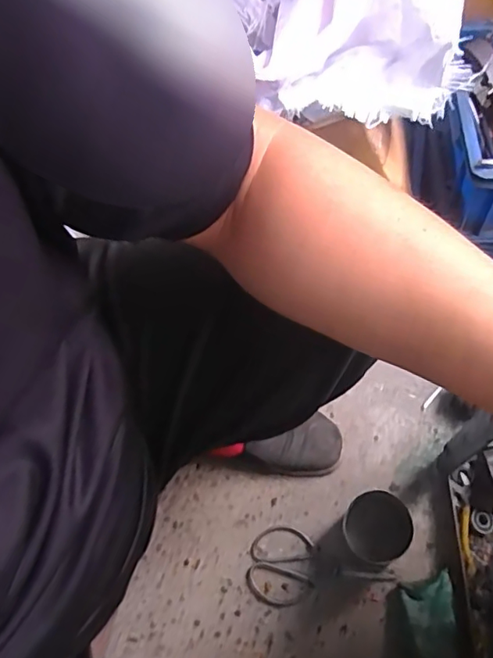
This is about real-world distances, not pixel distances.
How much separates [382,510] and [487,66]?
63.1 cm

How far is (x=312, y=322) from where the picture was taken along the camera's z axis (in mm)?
337

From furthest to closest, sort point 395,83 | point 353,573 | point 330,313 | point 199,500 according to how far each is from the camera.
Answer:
1. point 199,500
2. point 353,573
3. point 395,83
4. point 330,313

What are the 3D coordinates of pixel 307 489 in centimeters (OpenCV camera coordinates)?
(9.6, 24.3, 79.8)

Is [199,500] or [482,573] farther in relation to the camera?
[199,500]

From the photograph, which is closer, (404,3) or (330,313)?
(330,313)

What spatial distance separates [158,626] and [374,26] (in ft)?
2.898

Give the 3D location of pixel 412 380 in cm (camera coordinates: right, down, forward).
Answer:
(27.7, 8.5, 85.9)

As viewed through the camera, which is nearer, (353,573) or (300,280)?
(300,280)

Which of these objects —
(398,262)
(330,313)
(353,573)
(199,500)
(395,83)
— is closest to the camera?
(398,262)

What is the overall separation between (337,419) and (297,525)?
17.2cm

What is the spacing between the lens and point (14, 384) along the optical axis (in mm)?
288

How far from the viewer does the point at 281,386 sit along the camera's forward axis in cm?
40.5

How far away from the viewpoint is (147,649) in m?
0.739

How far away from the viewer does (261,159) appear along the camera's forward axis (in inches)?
12.33

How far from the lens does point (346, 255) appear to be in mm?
296

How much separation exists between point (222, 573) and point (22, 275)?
63.6 centimetres

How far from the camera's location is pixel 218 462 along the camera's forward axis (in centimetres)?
82.6

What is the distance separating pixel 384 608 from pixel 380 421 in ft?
0.858

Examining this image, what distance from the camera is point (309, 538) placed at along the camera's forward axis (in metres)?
0.766

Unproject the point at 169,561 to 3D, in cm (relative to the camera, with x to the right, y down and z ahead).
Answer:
(-10.7, 33.9, 78.6)

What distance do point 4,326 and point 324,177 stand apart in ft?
0.608

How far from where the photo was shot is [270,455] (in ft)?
2.541
